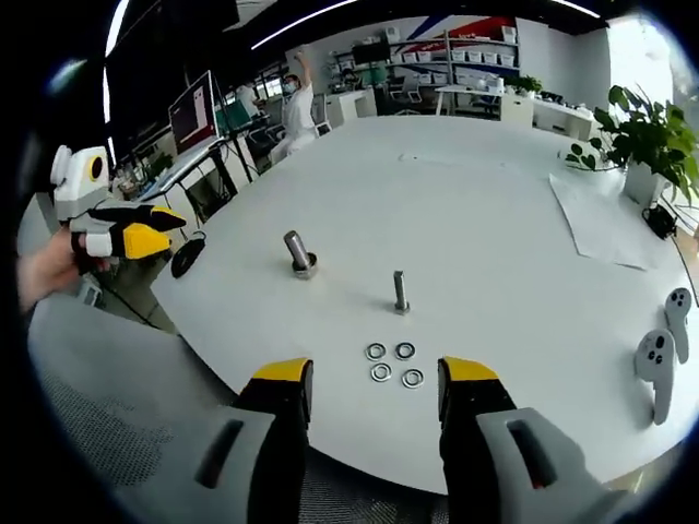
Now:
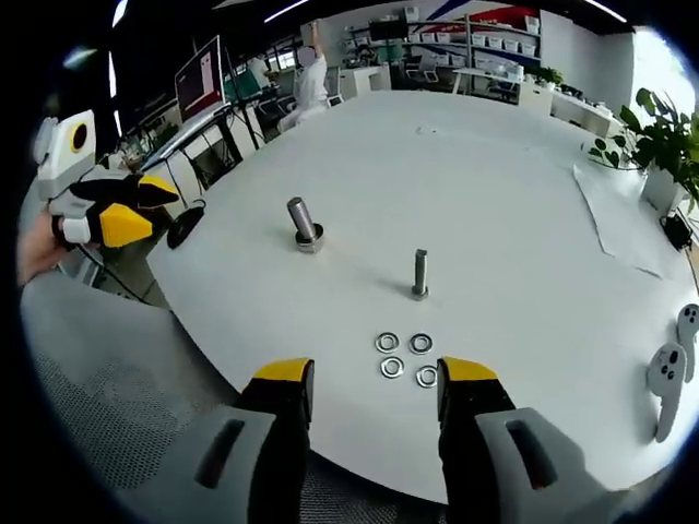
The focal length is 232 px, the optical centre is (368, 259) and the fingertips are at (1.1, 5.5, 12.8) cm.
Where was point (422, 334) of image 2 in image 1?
[405, 343]
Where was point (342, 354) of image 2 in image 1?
[337, 364]
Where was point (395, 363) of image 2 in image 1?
[384, 369]
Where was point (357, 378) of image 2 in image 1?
[351, 383]
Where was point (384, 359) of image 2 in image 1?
[374, 366]
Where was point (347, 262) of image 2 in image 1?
[339, 286]
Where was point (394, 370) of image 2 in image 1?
[383, 375]
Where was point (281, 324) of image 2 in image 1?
[282, 342]
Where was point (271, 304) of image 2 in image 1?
[272, 325]
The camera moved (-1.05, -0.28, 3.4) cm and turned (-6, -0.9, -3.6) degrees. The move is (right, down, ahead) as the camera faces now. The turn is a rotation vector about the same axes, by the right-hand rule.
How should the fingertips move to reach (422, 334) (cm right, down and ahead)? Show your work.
Match in image 1: (405, 343)
Lens distortion: small
Corrected for the turn = (405, 343) rotated by (6, 0.9, 3.6) degrees = (403, 319)
Disparity in x = 403 - 422 = -19 px
Pixels from centre = 403 - 368 = 35 px
Depth = (focal length * move right - pixels from centre * move ahead) / disparity = (232 * (-1.05) - 35 * 3.4) / (-19) = (-243.6 - 119) / (-19) = -362.6 / (-19) = 19.1 cm
Right of the camera ≈ 4.7 cm
Down from the camera ≈ 6.5 cm
From the fingertips = (right, down, depth) - fingertips = (4.7, 6.5, 19.1) - (1.1, 5.5, 12.8) = (3.6, 1.0, 6.3) cm
If I closed now, would that point be between the fingertips? no
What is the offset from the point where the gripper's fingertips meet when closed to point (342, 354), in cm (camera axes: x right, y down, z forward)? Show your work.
Match in image 1: (337, 364)
Lens distortion: too large to triangulate
Depth ≈ 19.0 cm
Right of the camera ≈ -2.3 cm
Down from the camera ≈ 8.3 cm
From the fingertips = (right, down, depth) - fingertips = (-2.3, 8.3, 19.0) - (1.1, 5.5, 12.8) = (-3.4, 2.8, 6.2) cm
If I closed now, would that point be between the fingertips? no
